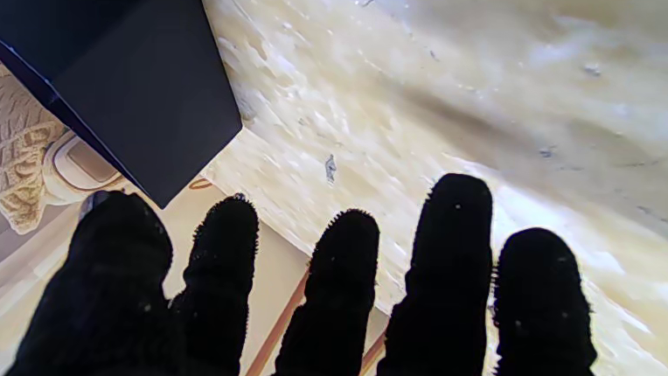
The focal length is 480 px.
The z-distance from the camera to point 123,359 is 6.4 centimetres.
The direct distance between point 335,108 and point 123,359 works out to 16.3 centimetres.
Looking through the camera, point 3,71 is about 69.1 centimetres away.
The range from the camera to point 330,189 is 29.3 centimetres.
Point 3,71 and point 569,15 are 82.6 centimetres apart.
